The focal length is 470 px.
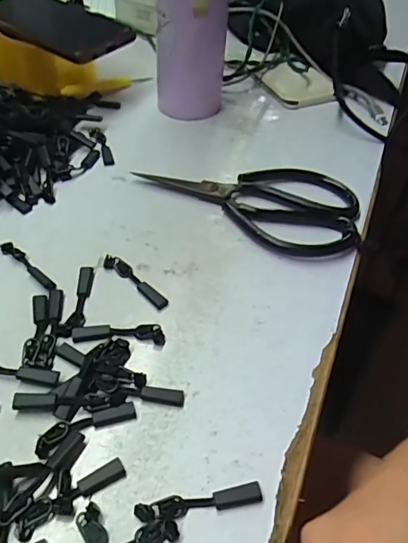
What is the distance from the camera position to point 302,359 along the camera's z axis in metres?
0.293

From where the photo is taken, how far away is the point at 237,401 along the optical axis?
27.0 centimetres

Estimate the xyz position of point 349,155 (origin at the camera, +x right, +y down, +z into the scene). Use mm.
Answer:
(135, -107, 450)

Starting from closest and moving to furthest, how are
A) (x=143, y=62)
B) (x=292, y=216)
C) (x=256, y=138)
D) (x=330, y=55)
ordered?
(x=292, y=216)
(x=256, y=138)
(x=330, y=55)
(x=143, y=62)

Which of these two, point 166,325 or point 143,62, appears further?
point 143,62

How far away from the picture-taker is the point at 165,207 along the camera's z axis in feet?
1.250

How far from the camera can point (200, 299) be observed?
0.320 m

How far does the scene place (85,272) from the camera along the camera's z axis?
32.6 centimetres

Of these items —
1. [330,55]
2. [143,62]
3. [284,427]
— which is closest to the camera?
[284,427]

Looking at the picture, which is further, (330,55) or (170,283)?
(330,55)

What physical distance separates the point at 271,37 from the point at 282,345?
0.417 meters

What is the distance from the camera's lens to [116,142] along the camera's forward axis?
0.435 metres

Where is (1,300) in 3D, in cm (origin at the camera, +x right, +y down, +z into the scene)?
(-13.4, 2.0, 30.9)

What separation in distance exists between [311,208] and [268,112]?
154 millimetres

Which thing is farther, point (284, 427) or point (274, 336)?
point (274, 336)

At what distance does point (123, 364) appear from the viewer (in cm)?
28.2

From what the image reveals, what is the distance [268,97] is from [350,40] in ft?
0.333

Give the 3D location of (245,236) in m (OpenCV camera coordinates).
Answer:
(0.031, -0.026, 0.363)

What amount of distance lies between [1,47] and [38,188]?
181 millimetres

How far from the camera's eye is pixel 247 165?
0.419m

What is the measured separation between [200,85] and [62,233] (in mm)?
211

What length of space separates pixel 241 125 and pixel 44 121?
185mm

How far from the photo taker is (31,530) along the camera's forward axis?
0.217m
